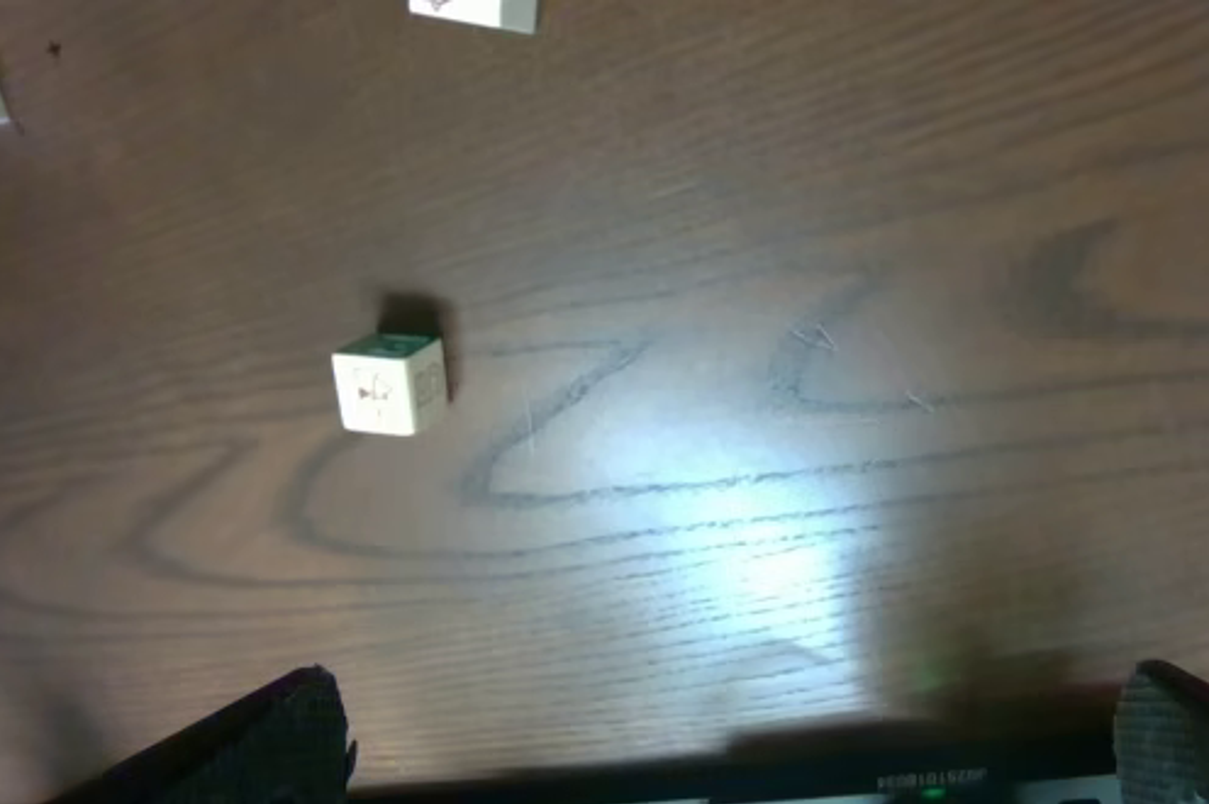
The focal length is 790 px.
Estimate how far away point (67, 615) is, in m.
0.414
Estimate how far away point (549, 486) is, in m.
0.329
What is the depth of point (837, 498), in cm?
30.8
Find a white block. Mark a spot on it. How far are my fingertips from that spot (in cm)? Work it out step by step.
Where the fingertips would meet: at (717, 725), depth ~ 9.5 cm
White block: at (388, 366), depth ~ 28.6 cm
Ahead = object depth - fingertip depth = 28.6 - 9.5 = 19.1 cm
Right of the fingertips ~ -11.9 cm
Down from the fingertips ~ -5.9 cm
Distance = sqrt(ahead**2 + right**2 + down**2) = sqrt(19.1**2 + (-11.9)**2 + (-5.9)**2) = 23.3 cm
